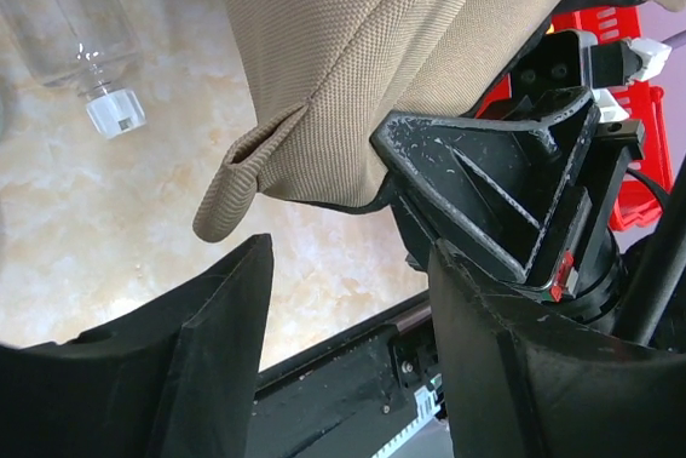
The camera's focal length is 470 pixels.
how far is the fabric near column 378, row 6 off the gripper centerline, left or right, in mm?
Answer: 7 to the right
What is the depth gap between the gripper fingertips and the fabric, along the approach direction only, in mm? Leave out the unit.
Answer: 22
